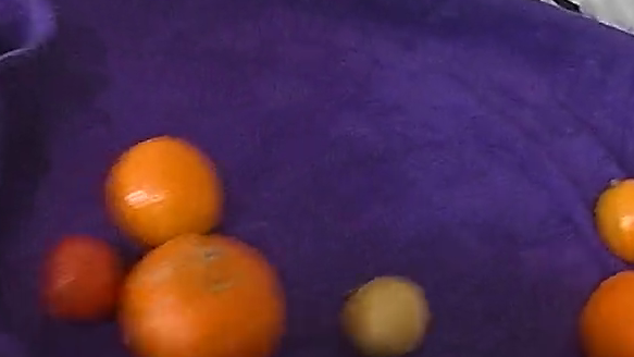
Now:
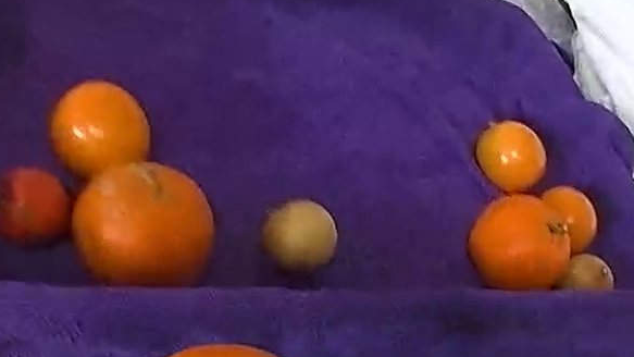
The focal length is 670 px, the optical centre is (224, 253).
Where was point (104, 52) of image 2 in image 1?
[184, 96]
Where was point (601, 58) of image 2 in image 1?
out of view
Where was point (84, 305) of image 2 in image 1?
out of view
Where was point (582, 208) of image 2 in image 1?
out of view
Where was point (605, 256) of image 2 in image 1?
out of view
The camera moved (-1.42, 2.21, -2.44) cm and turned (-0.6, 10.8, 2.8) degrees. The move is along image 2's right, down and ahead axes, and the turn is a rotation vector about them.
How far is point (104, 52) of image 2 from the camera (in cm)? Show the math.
Match in image 1: (184, 96)
Lens distortion: too large to triangulate
Depth ≈ 25.6 cm
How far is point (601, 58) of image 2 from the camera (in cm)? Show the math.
Match in image 1: out of view, so can't triangulate
Depth ≈ 38.4 cm
